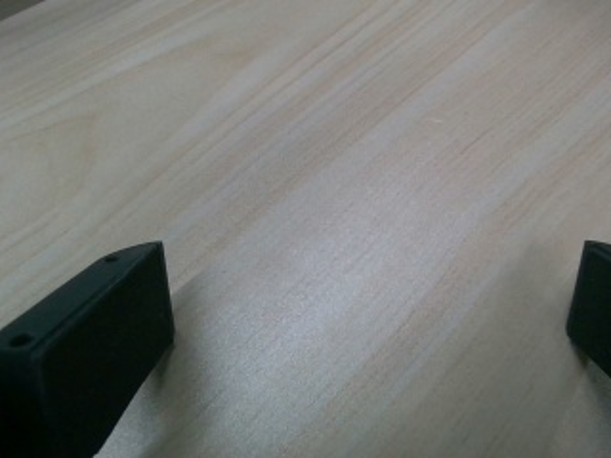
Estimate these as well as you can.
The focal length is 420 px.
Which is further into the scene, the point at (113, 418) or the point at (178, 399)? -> point at (178, 399)
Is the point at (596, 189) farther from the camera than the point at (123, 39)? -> nope
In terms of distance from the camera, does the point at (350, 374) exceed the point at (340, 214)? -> nope
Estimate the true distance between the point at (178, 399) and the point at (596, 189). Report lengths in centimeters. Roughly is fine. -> 15
